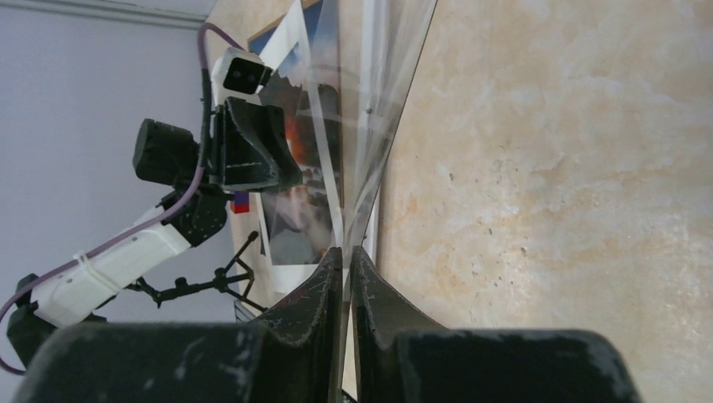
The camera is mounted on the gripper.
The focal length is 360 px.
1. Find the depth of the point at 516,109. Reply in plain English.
The point at 516,109 sits 252 mm from the camera.
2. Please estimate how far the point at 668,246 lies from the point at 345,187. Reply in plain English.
Measured in 3D, the distance from the point at 668,246 to the point at 345,187 is 315 mm.
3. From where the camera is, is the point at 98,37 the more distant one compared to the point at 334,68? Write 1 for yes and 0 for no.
1
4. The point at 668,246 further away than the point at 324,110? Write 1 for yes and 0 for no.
0
